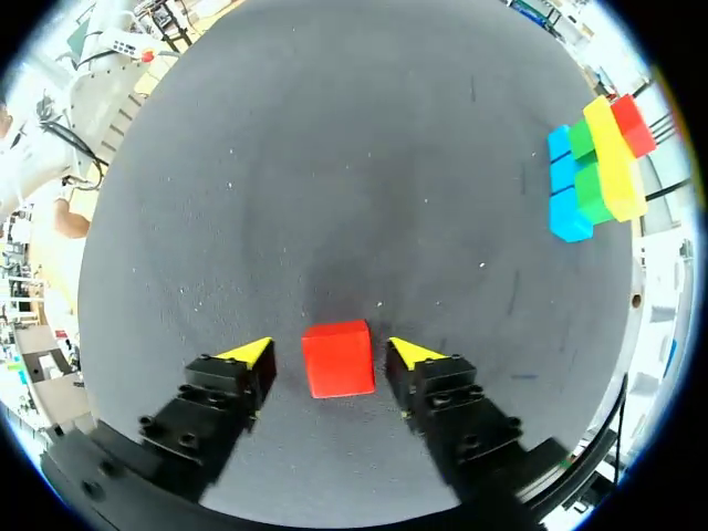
How far into the scene is the loose red cube near (340, 358), counting from the camera?
Options: 17.1 cm | 9.2 cm
Answer: 9.2 cm
What's the camera's distance to the surface at (476, 272)?
Options: 12.3 cm | 5.7 cm
Answer: 12.3 cm
Estimate the distance that separates the surface at (178, 206) and the loose red cube near (340, 358).
Options: 7.7 cm | 14.5 cm | 4.1 cm | 27.4 cm
Answer: 14.5 cm
Between the surface at (339, 319) and the surface at (295, 90), how far is it?
Options: 16.1 cm | 8.5 cm | 58.2 cm | 30.6 cm
Answer: 16.1 cm
Is the camera more than 5.4 cm away from the surface at (339, 319)?
Options: Yes | No
Answer: Yes
What is the distance between the camera and the surface at (178, 206)?
Options: 6.3 cm | 61.2 cm | 13.5 cm | 28.7 cm
Answer: 13.5 cm
What's the depth to the surface at (492, 179)?
Options: 46.7 cm | 12.8 cm | 24.4 cm | 6.7 cm
Answer: 12.8 cm
